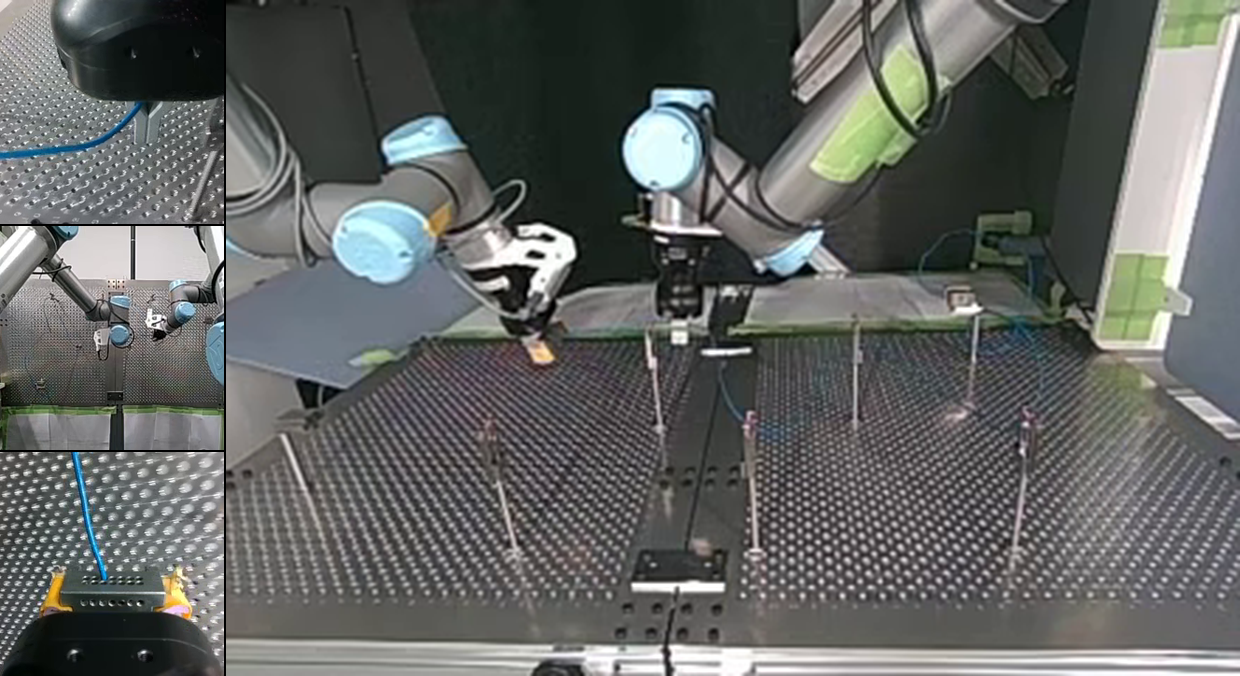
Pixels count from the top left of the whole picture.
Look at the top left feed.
Along the viewing direction, how far away is the spot at pixel [42, 13]? Roughly is fine.
about 69 cm
how far away is the spot at pixel [186, 173] from the camera in this shot
Roughly is fine.
about 33 cm
For the spot at pixel [31, 13] and the spot at pixel [40, 145], whose distance to the camera is larger?
the spot at pixel [31, 13]
Could you estimate how far the spot at pixel [97, 200] is from the camera? Roughly is fine.
about 31 cm
How far into the scene is the spot at pixel [43, 157], counting from the camera? Roughly is fine.
about 35 cm
How much distance lies between the spot at pixel [97, 200] and the spot at pixel [42, 13], point to point? Roughly is fine.
about 53 cm
What depth does the camera see the spot at pixel [30, 195] at? Roughly is fine.
about 31 cm
